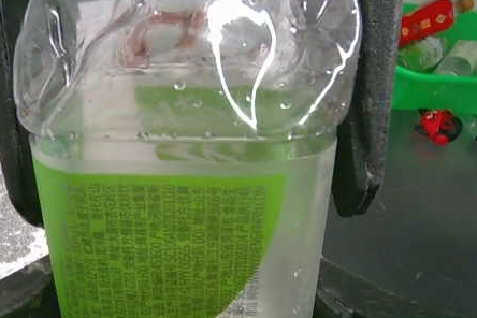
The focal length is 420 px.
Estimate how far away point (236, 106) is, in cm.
6.1
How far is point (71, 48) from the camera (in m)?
0.07
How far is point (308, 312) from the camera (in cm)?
8.3
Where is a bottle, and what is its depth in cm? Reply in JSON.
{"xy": [188, 48], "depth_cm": 6.3}
